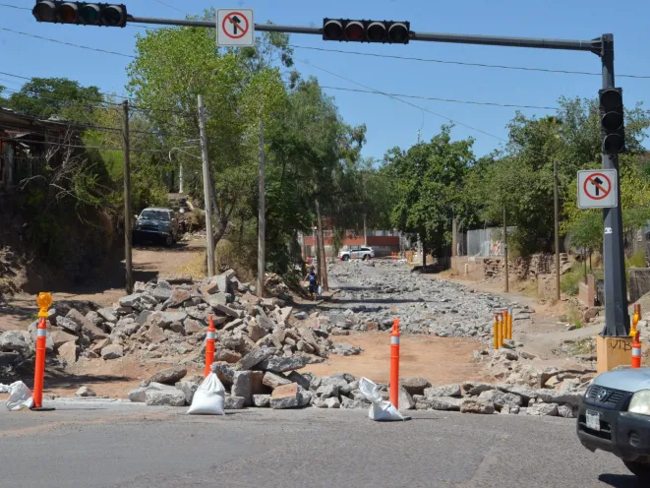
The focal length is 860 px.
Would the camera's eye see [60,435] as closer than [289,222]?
Yes

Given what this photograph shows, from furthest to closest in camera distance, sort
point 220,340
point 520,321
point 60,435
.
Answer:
point 520,321
point 220,340
point 60,435

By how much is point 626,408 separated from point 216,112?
34.8 metres

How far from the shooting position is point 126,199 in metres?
33.1

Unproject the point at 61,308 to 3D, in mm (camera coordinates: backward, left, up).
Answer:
(-25212, 7751, -1894)

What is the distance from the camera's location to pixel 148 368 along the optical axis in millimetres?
19551

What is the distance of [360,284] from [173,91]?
1085 inches

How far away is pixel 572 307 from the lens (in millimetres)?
34654

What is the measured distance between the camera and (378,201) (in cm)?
5567

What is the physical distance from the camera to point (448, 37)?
13771 millimetres

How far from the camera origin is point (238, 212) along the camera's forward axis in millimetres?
45643

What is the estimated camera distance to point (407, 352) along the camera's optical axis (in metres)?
25.5

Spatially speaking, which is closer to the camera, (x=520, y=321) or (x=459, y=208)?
(x=520, y=321)

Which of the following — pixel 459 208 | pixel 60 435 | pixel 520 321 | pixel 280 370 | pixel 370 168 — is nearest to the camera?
pixel 60 435

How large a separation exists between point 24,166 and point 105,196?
4.41 metres

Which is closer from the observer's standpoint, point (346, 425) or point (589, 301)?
point (346, 425)

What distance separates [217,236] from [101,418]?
100ft

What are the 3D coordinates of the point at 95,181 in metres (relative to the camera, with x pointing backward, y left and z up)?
(-37.72, 10.08, 2.75)

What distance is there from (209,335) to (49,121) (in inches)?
1030

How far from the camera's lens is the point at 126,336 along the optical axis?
22048mm

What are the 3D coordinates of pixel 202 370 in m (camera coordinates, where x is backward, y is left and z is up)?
(-19.48, 2.79, -2.87)

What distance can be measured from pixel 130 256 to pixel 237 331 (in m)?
12.5

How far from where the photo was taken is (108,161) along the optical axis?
40.3 meters
